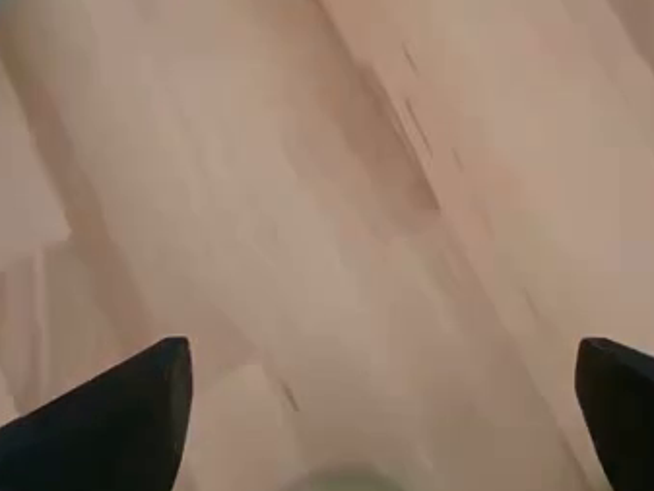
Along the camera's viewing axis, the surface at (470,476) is 24 cm out.
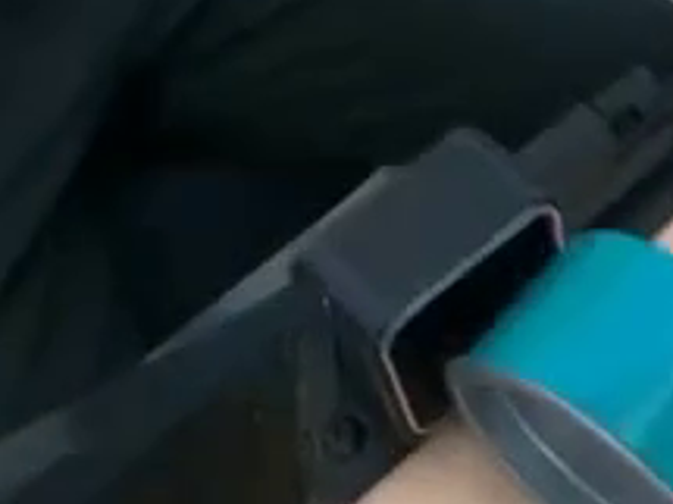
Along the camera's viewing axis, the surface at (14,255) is 57 cm out.
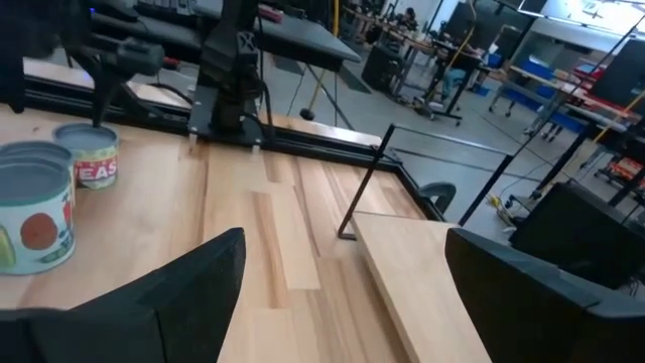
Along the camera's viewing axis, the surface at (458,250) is 10 cm out.
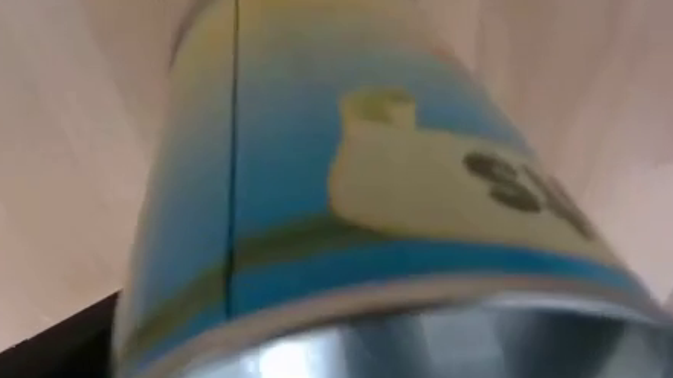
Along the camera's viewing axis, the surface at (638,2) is 13 cm out.
